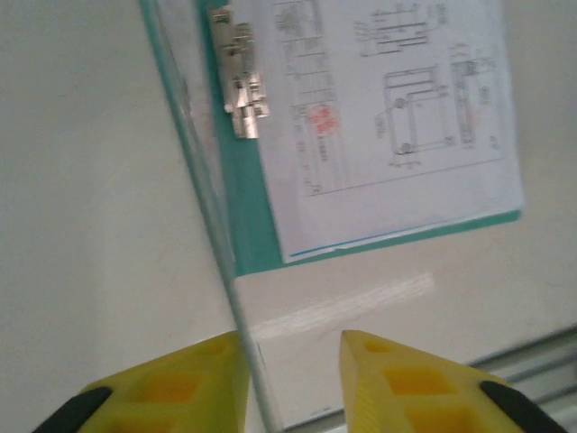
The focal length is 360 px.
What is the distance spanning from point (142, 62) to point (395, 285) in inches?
10.33

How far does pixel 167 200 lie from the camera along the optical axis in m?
0.27

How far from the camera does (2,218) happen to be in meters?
0.26

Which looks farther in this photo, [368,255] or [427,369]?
[368,255]

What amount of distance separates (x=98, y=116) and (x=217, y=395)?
25.5 cm

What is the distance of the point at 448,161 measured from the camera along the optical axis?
0.29m

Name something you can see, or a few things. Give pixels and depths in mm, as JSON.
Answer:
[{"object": "metal clip", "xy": [242, 86], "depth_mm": 267}]

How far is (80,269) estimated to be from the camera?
266 mm

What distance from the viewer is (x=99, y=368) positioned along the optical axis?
274 mm

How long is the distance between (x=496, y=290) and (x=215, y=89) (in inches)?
11.36

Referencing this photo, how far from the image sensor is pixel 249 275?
0.923ft

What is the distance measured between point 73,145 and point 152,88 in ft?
0.23

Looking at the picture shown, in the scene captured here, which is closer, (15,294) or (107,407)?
(107,407)

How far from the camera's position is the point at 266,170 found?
10.83 inches

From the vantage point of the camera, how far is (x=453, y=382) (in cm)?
6.4

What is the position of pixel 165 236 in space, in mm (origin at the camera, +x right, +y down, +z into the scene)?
(-95, 16, 271)

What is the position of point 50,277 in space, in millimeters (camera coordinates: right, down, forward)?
(-179, 46, 264)

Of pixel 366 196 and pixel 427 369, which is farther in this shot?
pixel 366 196
